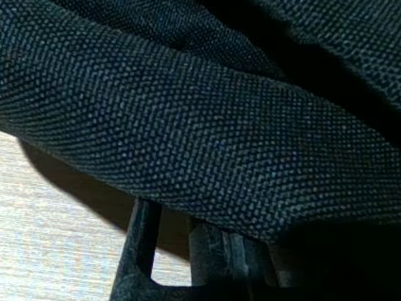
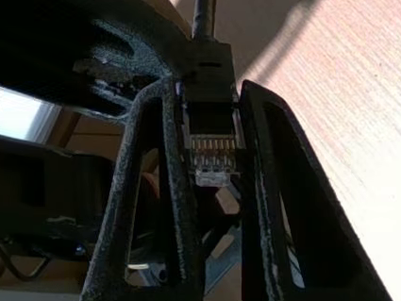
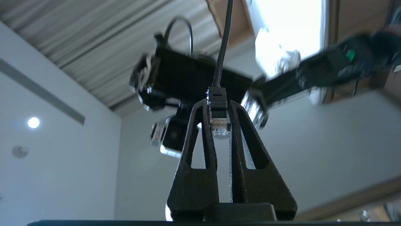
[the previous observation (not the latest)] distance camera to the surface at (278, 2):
0.43 metres
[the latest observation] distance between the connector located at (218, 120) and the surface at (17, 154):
1.73 metres
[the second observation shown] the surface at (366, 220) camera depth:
0.37 metres
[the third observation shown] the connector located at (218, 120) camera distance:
0.12 metres
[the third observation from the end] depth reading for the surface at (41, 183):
0.23 metres
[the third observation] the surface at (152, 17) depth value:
1.92 metres
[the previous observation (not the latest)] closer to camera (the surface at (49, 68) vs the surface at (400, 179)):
The surface at (49, 68)
